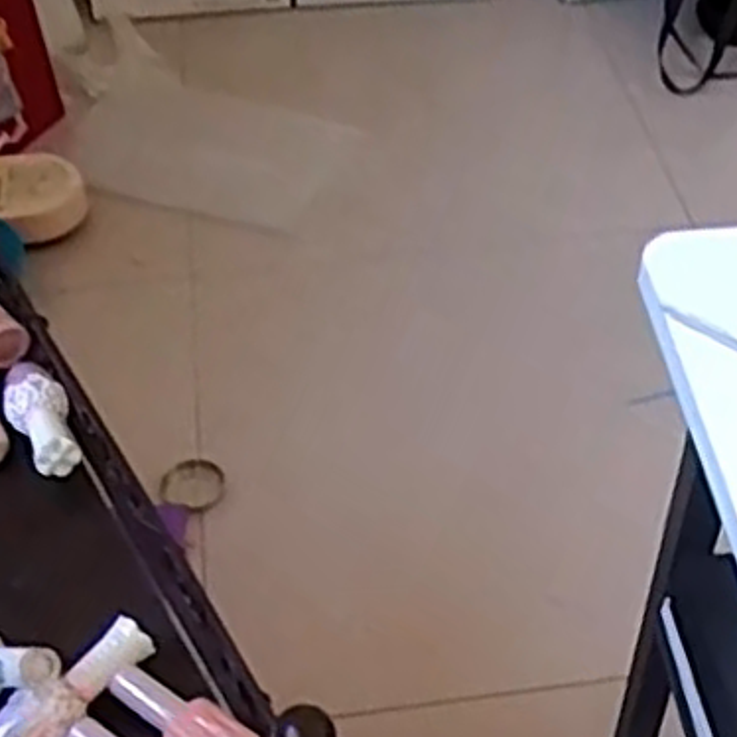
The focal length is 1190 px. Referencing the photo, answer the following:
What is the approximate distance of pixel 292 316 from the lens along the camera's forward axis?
167.2cm

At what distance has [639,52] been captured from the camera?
218.8 centimetres

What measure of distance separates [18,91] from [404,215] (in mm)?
653

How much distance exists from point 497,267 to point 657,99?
60.4cm

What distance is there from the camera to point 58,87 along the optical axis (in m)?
2.01

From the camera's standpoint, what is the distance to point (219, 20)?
222.7 centimetres

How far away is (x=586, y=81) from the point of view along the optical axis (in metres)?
2.12

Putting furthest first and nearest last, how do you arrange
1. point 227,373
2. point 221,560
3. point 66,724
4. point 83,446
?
point 227,373 > point 221,560 > point 83,446 > point 66,724

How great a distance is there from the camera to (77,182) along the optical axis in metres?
1.85

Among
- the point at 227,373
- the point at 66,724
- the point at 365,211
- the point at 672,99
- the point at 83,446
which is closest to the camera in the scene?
the point at 66,724

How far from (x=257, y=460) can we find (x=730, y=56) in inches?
46.98

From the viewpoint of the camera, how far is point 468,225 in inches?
69.42

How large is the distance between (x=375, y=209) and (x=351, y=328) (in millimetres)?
240

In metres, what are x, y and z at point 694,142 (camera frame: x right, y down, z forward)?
(0.572, -0.392, 2.102)

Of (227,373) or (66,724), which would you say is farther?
(227,373)

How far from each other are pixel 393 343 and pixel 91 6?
101.2cm

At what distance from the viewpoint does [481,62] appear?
2.29 meters

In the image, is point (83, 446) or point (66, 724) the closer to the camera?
point (66, 724)

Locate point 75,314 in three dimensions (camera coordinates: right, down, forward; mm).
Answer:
(-407, -73, 1687)

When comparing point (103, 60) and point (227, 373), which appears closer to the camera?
point (227, 373)

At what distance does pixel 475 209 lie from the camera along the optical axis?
5.856 feet

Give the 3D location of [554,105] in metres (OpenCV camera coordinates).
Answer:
(0.319, -0.445, 2.065)

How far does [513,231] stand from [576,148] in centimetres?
26.3
